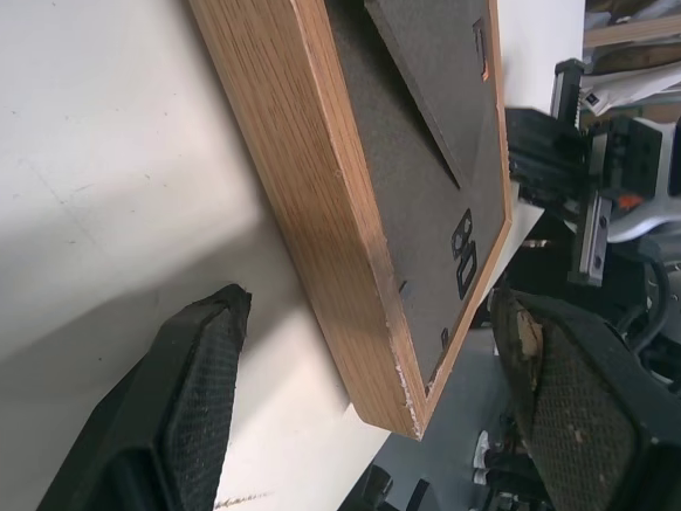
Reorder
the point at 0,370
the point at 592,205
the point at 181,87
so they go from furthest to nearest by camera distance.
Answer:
the point at 592,205
the point at 181,87
the point at 0,370

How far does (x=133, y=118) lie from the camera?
0.08 m

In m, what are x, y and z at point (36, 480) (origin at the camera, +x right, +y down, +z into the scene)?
(-0.048, 0.036, 0.071)

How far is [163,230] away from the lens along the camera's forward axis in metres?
0.09

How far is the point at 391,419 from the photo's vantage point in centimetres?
13.6

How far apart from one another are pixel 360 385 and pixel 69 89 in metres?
0.10

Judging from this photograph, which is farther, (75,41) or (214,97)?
(214,97)

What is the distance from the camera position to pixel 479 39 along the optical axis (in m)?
0.16

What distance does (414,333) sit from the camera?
12.6cm

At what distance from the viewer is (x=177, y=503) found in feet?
0.21

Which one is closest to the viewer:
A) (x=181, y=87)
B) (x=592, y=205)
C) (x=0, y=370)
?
(x=0, y=370)

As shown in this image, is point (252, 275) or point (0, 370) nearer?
point (0, 370)

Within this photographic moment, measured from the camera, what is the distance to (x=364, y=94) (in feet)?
0.31

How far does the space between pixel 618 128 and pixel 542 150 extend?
0.03 m

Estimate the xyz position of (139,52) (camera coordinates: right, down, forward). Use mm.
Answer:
(-35, -36, 80)

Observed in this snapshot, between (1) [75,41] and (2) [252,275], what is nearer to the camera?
(1) [75,41]

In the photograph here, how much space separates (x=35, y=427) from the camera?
7.0 cm

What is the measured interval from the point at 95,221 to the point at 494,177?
0.530ft

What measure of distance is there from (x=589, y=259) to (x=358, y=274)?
0.528ft

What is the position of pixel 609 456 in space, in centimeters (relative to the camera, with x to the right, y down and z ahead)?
(3.7, 2.8, 6.3)

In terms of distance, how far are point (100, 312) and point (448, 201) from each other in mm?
105

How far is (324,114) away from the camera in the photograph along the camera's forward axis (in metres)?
0.08

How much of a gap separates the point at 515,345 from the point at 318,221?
0.151ft
